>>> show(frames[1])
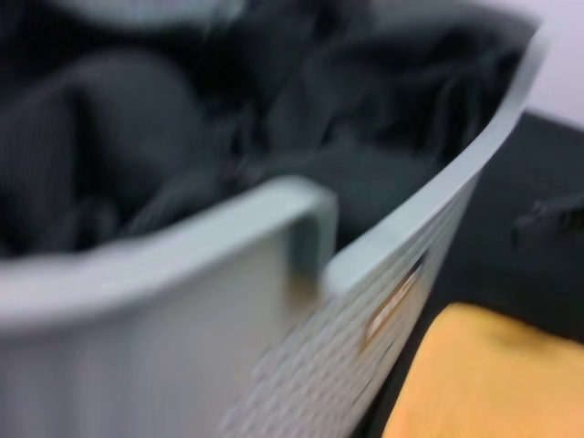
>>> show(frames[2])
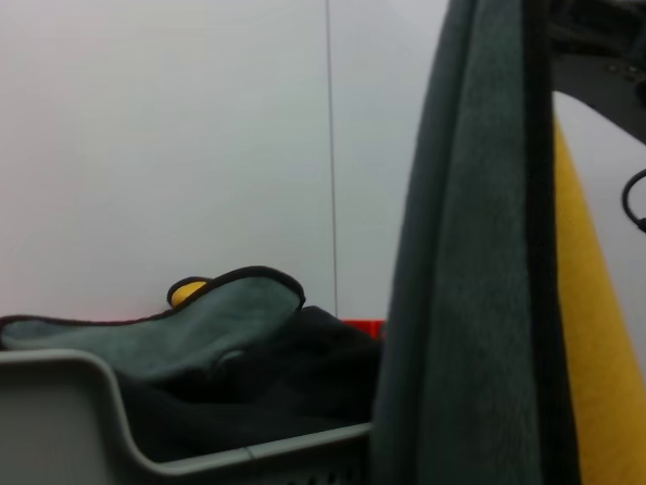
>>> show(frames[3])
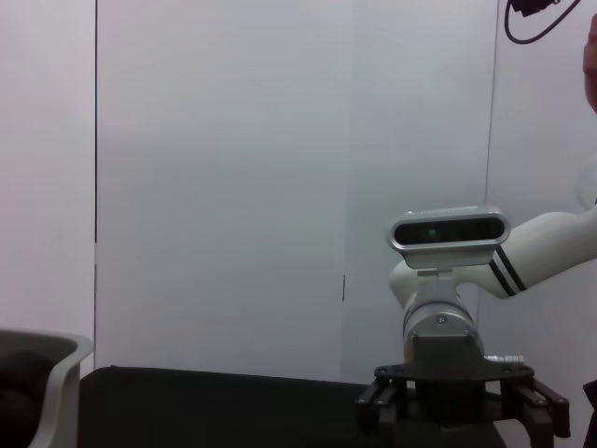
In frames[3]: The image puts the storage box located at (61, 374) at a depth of 30.6 cm.
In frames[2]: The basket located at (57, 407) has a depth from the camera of 18.7 cm.
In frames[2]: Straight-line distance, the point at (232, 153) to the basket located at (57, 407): 37.4 cm.
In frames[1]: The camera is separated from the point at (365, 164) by 25.2 cm.
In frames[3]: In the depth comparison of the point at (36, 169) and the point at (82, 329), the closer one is the point at (36, 169).
